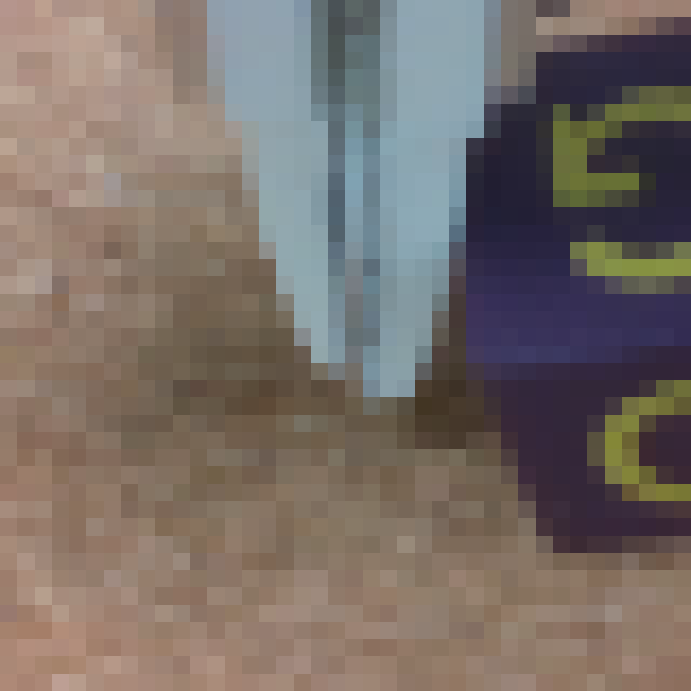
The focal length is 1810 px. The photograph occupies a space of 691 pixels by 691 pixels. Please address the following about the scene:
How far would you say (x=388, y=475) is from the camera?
19.0cm

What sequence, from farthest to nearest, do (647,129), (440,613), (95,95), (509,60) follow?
(95,95) > (509,60) > (440,613) > (647,129)

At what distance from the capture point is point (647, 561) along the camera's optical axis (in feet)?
0.58

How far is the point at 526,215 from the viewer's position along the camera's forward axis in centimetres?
14.9

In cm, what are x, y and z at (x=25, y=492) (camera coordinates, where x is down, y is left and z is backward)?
(1.6, 3.5, -20.3)

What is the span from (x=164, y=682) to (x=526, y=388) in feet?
0.20

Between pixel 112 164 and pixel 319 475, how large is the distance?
0.181 ft

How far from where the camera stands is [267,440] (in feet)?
0.65

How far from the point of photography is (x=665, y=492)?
164 millimetres

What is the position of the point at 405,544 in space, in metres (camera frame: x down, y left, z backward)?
(0.020, -0.006, -0.186)

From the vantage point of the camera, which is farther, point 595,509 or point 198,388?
point 198,388

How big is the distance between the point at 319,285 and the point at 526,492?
0.186 feet

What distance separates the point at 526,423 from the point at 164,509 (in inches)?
2.20

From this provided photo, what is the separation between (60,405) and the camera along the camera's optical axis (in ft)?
0.68

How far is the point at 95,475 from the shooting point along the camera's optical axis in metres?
0.20

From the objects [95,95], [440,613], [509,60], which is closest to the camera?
[440,613]

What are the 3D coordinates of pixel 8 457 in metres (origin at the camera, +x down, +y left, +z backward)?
(0.013, 0.038, -0.206)

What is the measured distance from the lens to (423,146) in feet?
0.66

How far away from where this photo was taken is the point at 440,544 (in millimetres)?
184

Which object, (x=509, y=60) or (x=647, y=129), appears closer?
(x=647, y=129)

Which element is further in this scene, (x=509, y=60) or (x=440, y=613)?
(x=509, y=60)

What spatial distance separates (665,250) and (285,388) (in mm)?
65

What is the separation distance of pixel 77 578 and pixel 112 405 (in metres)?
0.02
